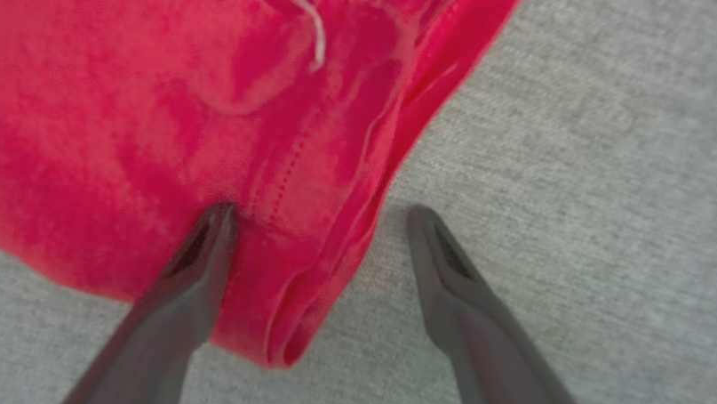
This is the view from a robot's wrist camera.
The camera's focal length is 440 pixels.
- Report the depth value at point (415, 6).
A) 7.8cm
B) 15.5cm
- A)
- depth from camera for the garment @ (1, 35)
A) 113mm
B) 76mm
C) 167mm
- B)
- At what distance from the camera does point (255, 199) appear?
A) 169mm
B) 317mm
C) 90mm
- C)
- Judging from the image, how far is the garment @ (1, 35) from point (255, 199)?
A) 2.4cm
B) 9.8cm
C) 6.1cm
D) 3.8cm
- C)
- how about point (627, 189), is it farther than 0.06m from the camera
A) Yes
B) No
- A)
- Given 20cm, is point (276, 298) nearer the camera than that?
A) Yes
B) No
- A)
